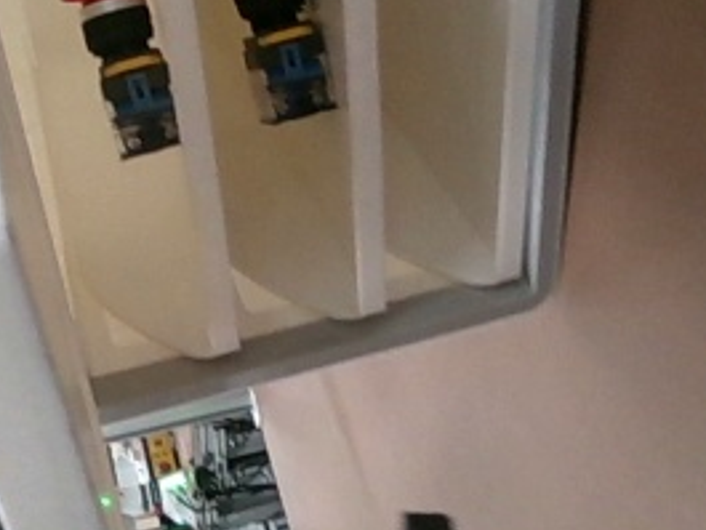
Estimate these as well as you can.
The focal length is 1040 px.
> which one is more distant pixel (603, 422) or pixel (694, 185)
pixel (603, 422)
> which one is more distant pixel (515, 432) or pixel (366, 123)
pixel (515, 432)
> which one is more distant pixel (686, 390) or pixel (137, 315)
pixel (137, 315)
